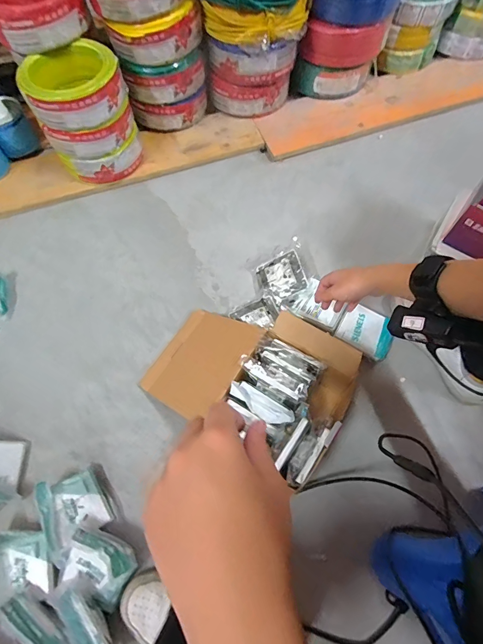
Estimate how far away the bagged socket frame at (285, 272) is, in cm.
70.7
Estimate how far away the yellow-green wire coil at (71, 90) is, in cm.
70.2
